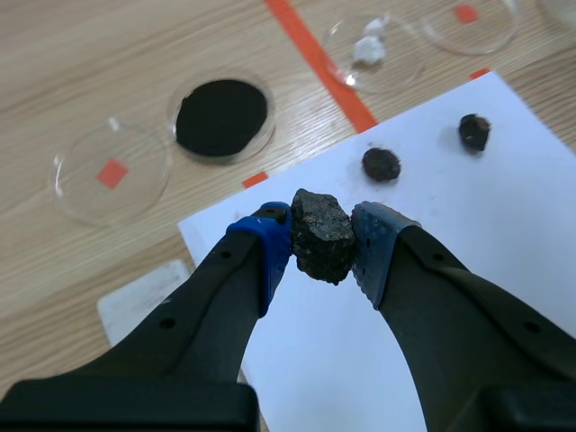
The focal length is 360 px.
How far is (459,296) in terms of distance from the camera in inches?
3.36

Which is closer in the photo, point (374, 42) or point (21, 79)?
point (374, 42)

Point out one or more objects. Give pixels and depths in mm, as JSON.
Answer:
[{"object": "white paper", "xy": [504, 180], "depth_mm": 270}, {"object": "black powder", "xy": [222, 118], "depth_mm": 297}, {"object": "dark rock", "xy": [321, 232], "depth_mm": 136}]

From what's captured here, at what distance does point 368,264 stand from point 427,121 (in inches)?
8.11

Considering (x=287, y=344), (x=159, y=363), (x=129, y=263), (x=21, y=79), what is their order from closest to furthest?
(x=159, y=363)
(x=287, y=344)
(x=129, y=263)
(x=21, y=79)

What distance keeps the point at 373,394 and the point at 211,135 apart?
22.6cm

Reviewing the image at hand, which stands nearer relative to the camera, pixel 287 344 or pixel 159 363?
pixel 159 363

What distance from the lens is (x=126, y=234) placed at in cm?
26.6

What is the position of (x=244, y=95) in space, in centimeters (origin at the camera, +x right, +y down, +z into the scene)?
(-4.0, -10.9, 30.5)

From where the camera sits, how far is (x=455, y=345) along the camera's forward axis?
0.086 metres

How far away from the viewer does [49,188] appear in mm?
283

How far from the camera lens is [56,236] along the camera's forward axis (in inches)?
10.53

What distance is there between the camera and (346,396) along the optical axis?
0.724 feet

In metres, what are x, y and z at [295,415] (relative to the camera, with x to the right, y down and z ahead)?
(0.003, 0.120, 0.218)

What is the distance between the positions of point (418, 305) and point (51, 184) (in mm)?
299

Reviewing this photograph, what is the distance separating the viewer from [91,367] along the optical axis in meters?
0.066

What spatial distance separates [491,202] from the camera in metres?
0.263

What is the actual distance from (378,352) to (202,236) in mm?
147
